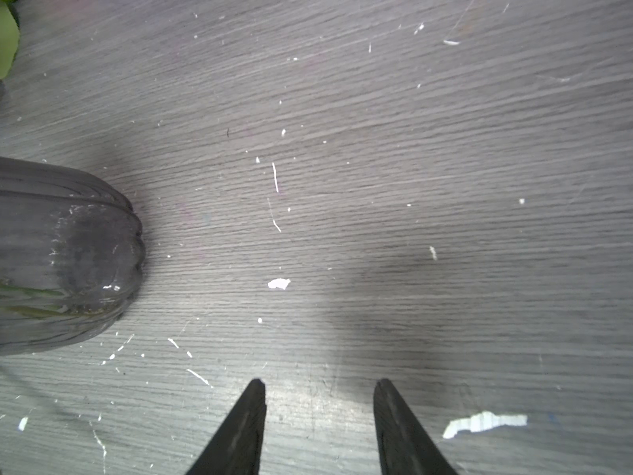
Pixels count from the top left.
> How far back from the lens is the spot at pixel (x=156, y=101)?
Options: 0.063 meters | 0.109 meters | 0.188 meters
0.188 meters
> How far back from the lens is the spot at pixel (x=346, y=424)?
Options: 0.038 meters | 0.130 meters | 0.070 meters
0.130 meters
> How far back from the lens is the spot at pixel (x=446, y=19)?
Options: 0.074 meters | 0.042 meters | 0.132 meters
0.132 meters
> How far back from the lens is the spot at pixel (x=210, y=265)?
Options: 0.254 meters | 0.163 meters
0.163 meters
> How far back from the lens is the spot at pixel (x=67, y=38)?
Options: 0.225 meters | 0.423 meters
0.225 meters
